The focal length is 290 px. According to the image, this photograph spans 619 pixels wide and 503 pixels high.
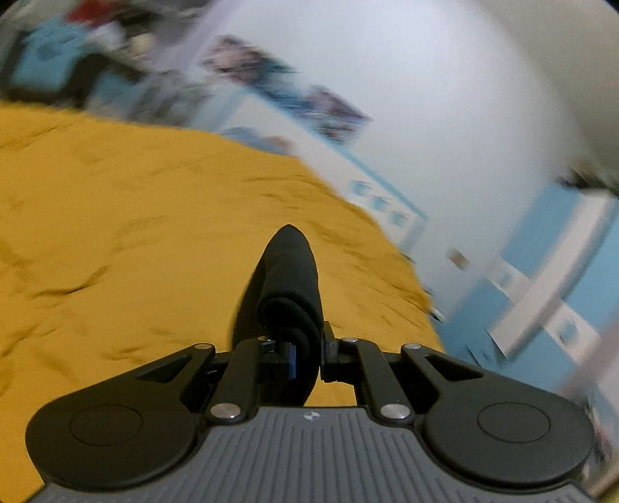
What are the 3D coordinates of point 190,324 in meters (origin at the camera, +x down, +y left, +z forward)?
(0.087, 0.164, 0.369)

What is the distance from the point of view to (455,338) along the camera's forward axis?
2.007 meters

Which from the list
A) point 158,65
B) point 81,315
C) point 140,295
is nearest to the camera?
point 81,315

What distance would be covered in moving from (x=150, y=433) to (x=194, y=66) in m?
2.346

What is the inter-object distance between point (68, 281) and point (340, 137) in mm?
1839

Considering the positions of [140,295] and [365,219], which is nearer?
[140,295]

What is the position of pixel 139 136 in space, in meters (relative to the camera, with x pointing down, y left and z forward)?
(-0.371, 0.510, 0.702)

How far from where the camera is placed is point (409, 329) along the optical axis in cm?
98.2

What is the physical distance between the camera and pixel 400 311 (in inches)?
42.93

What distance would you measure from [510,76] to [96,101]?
3.084 meters

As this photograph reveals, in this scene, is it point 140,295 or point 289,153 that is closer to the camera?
point 140,295

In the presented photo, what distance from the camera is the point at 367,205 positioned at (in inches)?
74.43

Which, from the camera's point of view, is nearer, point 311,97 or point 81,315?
point 81,315

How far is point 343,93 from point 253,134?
74.2 cm

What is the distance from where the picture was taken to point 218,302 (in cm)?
45.1

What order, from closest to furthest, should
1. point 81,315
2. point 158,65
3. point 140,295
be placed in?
point 81,315, point 140,295, point 158,65

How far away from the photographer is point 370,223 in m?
1.601

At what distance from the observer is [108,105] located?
1.403 metres

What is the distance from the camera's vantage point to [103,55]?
125.7 cm

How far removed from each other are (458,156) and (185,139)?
69.81 inches

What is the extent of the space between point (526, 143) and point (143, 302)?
2563 millimetres

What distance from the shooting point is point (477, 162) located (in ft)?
5.902

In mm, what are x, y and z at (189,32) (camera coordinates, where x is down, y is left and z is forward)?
(-1546, 817, 1398)
